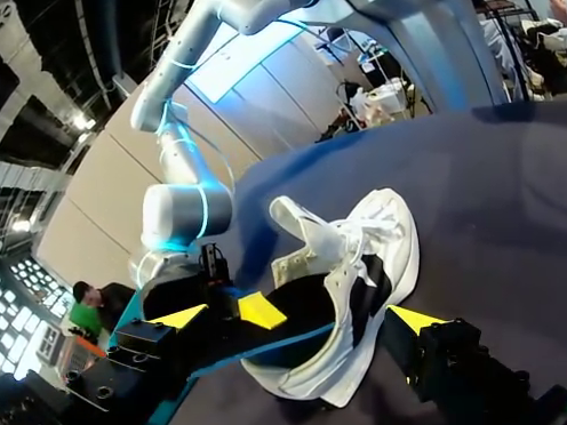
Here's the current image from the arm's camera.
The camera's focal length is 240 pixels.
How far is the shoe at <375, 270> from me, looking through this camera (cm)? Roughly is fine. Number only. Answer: 23
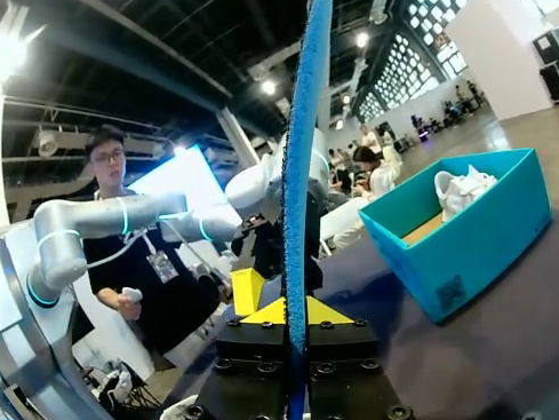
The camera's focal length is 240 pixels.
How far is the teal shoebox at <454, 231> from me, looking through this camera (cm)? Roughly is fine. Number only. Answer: 25
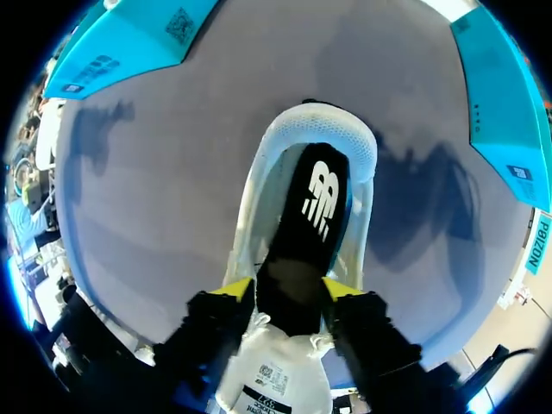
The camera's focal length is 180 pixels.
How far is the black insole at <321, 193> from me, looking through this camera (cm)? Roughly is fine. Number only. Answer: 14
